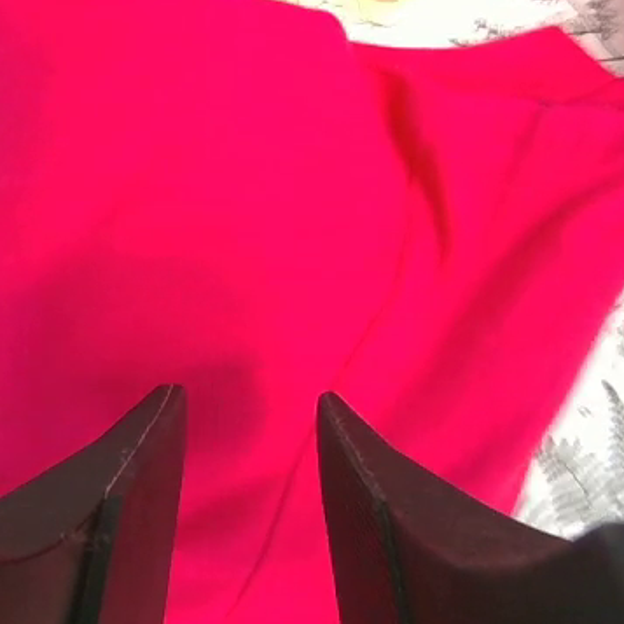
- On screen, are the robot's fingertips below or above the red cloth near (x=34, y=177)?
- below
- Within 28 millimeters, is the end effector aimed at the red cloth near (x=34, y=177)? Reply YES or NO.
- NO
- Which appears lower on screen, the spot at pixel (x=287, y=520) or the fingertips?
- the spot at pixel (x=287, y=520)
